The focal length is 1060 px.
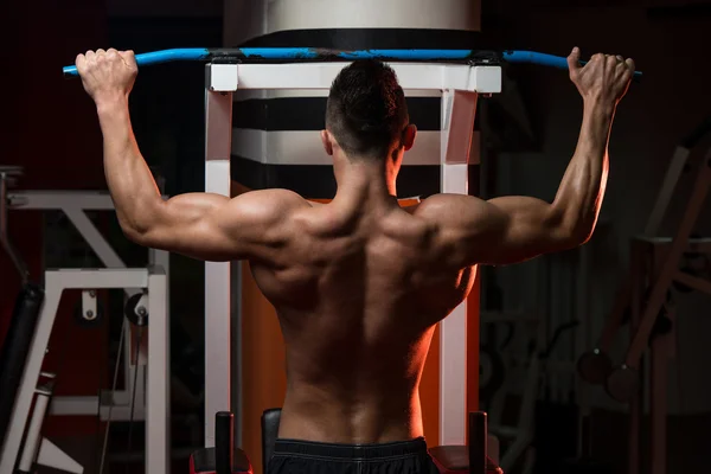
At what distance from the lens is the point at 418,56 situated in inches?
97.7

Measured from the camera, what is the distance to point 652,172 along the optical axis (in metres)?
5.14

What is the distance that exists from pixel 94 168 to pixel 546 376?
2405 mm

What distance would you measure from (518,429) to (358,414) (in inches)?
114

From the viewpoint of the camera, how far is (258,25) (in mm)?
3461

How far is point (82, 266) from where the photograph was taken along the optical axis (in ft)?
16.1

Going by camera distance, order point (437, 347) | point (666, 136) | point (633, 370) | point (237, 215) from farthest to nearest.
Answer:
point (666, 136) > point (633, 370) > point (437, 347) > point (237, 215)

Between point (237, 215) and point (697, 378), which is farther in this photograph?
point (697, 378)

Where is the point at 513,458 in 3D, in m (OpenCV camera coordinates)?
(0.73, 1.03, 4.93)

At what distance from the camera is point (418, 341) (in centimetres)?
227

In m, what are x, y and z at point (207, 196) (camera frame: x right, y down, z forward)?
(-0.30, -0.08, 2.18)

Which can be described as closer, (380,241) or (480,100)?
(380,241)

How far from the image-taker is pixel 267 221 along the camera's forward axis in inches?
83.3

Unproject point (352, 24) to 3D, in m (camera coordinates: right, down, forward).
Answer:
(-0.01, -0.64, 3.20)

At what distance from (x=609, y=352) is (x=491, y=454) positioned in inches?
84.8

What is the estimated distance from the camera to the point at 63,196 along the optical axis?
4.06 m

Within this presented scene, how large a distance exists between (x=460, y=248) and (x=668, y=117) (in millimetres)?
3279

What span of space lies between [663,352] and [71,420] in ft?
8.86

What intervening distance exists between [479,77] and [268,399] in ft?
4.67

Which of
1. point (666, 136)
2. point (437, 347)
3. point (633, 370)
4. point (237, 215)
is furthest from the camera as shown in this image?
point (666, 136)

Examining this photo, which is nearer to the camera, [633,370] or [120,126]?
[120,126]

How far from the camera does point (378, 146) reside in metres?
2.15

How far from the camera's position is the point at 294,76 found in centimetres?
258
